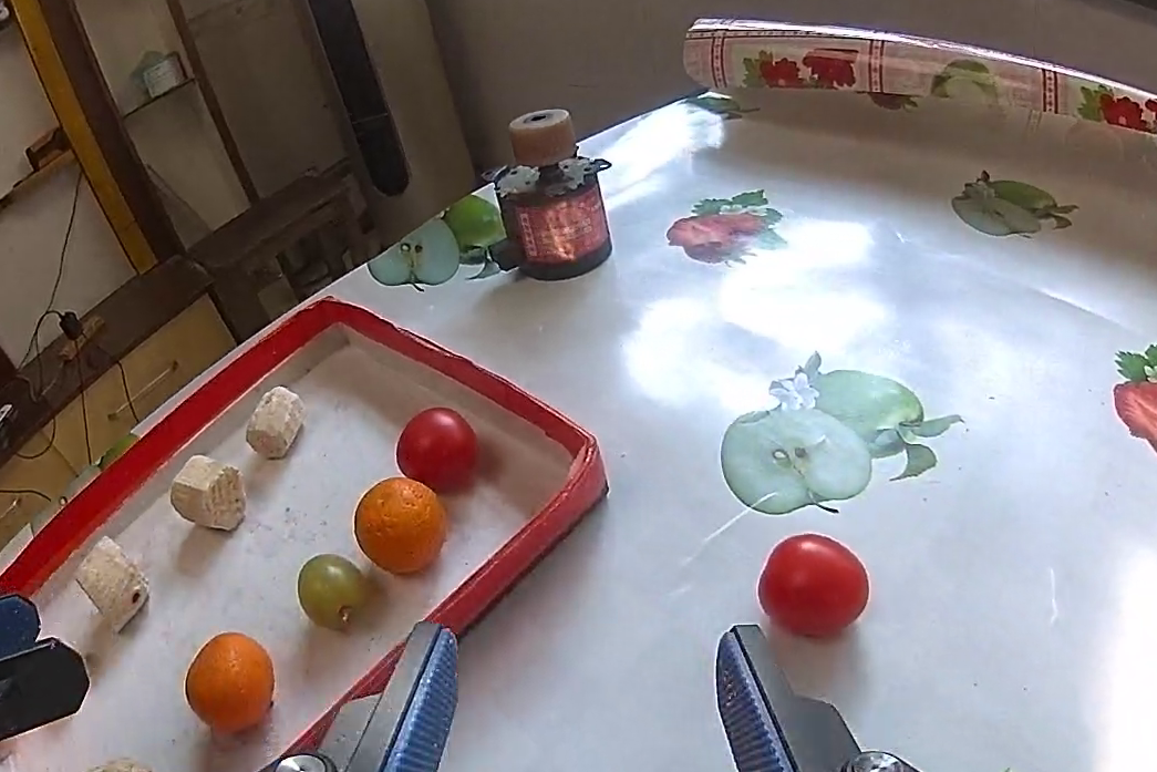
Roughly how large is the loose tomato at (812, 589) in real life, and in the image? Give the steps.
Real size: about 3.2 cm
Opposite edges: (793, 635), (834, 539)
Size in the image = sqrt((834 - 793)^2 + (635 - 539)^2) = 104 px
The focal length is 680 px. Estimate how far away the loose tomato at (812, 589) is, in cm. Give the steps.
Distance from the camera = focal length * real size / size in the image = 680 * 3.2 / 104 = 20.9 cm
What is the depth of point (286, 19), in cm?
155.3
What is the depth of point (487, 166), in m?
2.146
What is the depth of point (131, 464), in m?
0.297
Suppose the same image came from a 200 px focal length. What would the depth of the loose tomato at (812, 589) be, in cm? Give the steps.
Distance from the camera = focal length * real size / size in the image = 200 * 3.2 / 104 = 6.2 cm
